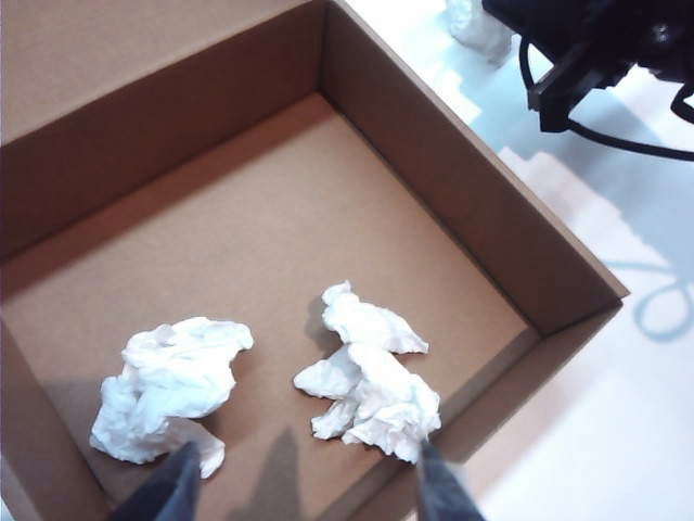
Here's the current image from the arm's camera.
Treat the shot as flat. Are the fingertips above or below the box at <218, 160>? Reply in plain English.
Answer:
In the shot, the fingertips are below the box at <218, 160>.
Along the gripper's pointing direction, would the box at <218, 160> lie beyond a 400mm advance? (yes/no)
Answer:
No
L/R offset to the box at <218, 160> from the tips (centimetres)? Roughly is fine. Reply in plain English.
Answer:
In the left-right direction, the box at <218, 160> is displaced from the claw by 6cm to the left.
